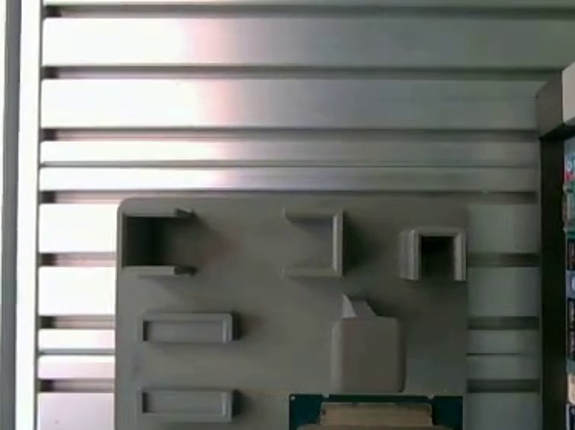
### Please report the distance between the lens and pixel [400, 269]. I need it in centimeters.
37.3

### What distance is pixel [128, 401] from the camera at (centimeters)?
38.2

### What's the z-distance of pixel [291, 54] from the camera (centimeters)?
39.4

